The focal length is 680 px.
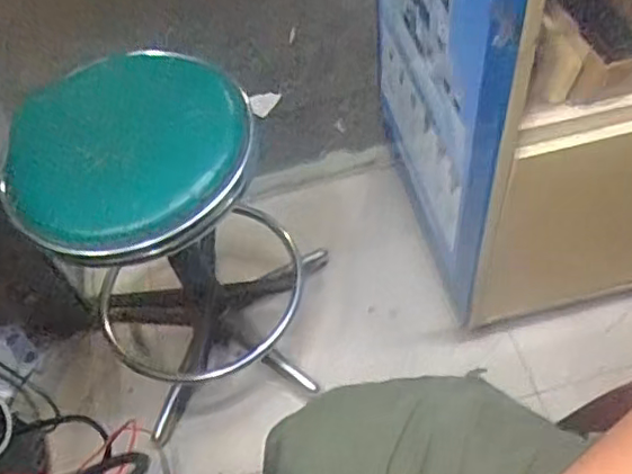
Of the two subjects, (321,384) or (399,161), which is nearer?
(321,384)

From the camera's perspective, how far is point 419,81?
3.778 feet

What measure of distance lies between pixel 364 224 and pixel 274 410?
487 millimetres

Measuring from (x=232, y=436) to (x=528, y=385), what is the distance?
54.2 centimetres

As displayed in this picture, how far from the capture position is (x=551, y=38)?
0.860 meters

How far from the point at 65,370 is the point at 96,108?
710mm

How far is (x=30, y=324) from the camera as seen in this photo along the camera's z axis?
1.316m

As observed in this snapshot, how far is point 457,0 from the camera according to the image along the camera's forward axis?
2.872 ft

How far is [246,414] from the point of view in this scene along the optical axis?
122.2 cm

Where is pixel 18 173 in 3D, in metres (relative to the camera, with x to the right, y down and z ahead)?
(-0.353, -0.075, 0.817)

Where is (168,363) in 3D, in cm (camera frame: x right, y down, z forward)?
(-29.7, 25.4, 138.5)

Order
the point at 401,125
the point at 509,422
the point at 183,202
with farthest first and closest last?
the point at 401,125 > the point at 183,202 > the point at 509,422

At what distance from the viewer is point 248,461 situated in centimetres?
120.1

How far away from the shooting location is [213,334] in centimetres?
125.2

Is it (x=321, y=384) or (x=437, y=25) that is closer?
(x=437, y=25)

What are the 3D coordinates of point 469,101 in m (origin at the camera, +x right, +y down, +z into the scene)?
(0.195, -0.172, 0.868)

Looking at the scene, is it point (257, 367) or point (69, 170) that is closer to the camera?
point (69, 170)

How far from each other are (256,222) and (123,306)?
297 mm

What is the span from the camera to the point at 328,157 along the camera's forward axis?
5.299ft

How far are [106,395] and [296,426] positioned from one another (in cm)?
82.4

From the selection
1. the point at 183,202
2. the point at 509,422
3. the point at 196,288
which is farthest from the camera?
the point at 196,288

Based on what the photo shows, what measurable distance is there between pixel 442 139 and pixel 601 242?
1.059 ft

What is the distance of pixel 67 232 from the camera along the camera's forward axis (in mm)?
800
